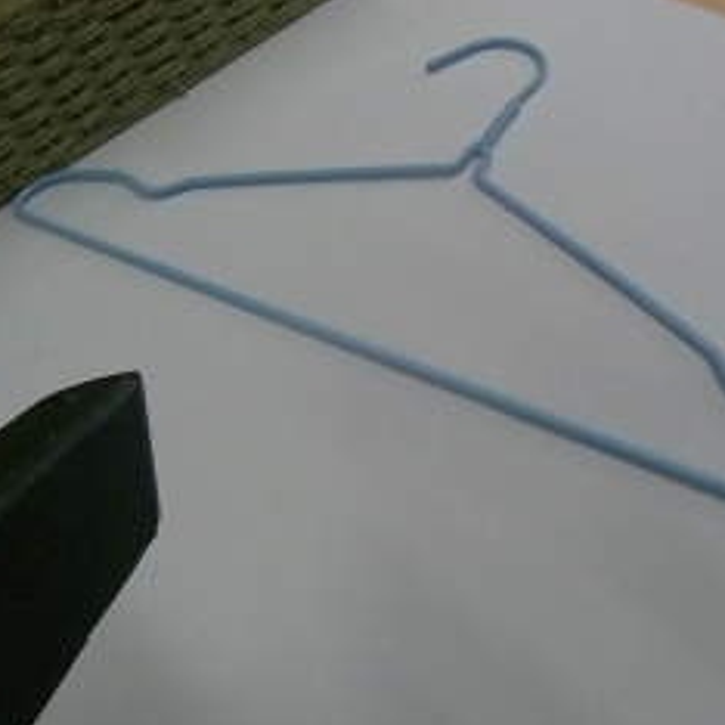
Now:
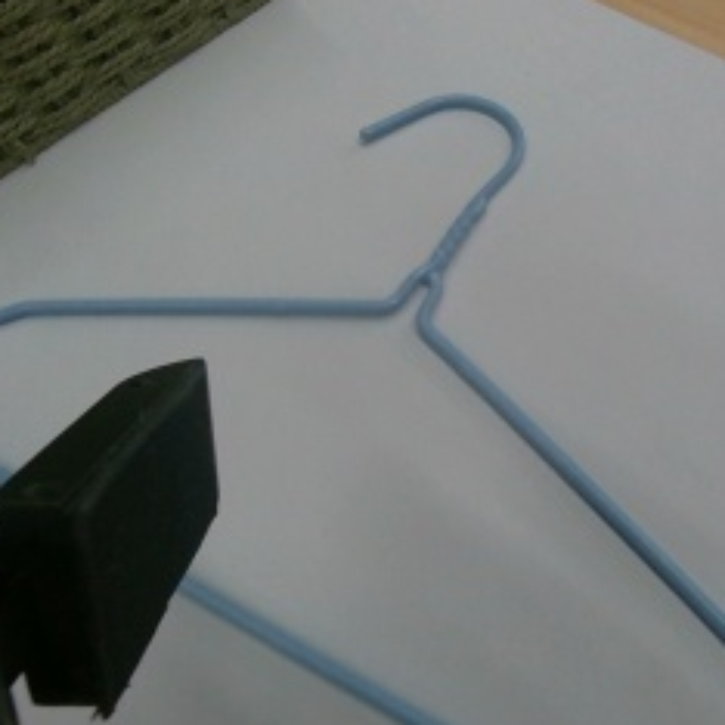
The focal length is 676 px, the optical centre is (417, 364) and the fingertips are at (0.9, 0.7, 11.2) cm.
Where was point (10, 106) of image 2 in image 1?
[172, 52]
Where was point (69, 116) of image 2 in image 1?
[209, 63]
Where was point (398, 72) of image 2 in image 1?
[450, 27]
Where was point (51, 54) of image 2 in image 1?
[202, 14]
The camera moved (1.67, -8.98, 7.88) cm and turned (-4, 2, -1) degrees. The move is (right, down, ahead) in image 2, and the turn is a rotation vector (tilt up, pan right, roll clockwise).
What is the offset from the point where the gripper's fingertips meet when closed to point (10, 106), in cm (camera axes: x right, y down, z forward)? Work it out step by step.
In image 1: (172, 52)
Lens distortion: small
Without the rotation = (172, 52) rotated by (4, -2, 1) degrees = (142, -17)
Shift in x = 142 - 10 = 132 px
Pixels from centre = 142 - 417 = -275 px
Depth = (focal length * move right - pixels from centre * move ahead) / shift = (676 * 1.67 - (-275) * 7.88) / 132 = (1128.92 - (-2167)) / 132 = 3295.92 / 132 = 25.0 cm
Right of the camera ≈ -15.2 cm
Down from the camera ≈ -9.7 cm
From the fingertips = (right, down, depth) - fingertips = (-15.2, -9.7, 25.0) - (0.9, 0.7, 11.2) = (-16.1, -10.4, 13.8) cm
Between the fingers? no
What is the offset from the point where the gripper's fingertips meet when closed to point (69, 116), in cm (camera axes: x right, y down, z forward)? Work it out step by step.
In image 1: (209, 63)
Lens distortion: small
Without the rotation = (209, 63) rotated by (4, -2, 1) degrees = (181, -3)
Shift in y = -3 - 116 = -119 px
Pixels from centre = -3 - 364 = -367 px
Depth = (focal length * move down - pixels from centre * move ahead) / shift = (676 * (-8.98) - (-367) * 7.88) / (-119) = (-6070.48 - (-2891.96)) / (-119) = -3178.52 / (-119) = 26.7 cm
Right of the camera ≈ -13.9 cm
Down from the camera ≈ -9.9 cm
From the fingertips = (right, down, depth) - fingertips = (-13.9, -9.9, 26.7) - (0.9, 0.7, 11.2) = (-14.8, -10.6, 15.5) cm
Between the fingers? no
